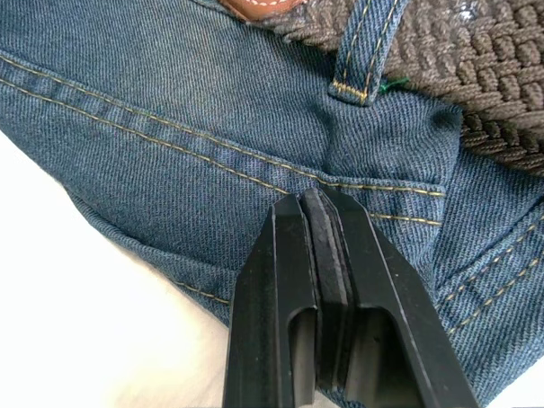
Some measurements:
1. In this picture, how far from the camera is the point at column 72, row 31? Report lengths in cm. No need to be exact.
12 cm.
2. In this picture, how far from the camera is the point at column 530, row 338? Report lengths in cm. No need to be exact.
8 cm.
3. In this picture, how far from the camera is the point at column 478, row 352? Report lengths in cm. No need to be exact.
9 cm.
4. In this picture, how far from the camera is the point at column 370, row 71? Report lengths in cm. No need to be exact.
10 cm.
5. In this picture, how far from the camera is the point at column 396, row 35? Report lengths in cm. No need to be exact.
9 cm.
